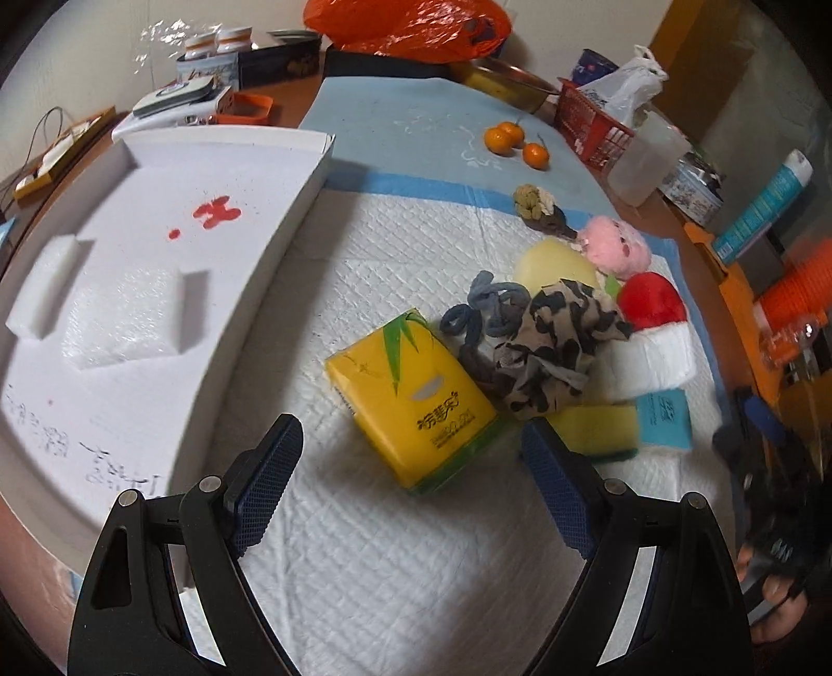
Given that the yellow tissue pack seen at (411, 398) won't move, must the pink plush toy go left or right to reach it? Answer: left
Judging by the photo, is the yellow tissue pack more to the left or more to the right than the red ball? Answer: left
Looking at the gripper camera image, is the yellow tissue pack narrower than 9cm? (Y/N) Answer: Y
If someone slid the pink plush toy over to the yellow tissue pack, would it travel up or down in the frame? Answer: down
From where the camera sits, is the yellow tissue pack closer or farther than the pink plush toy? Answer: closer
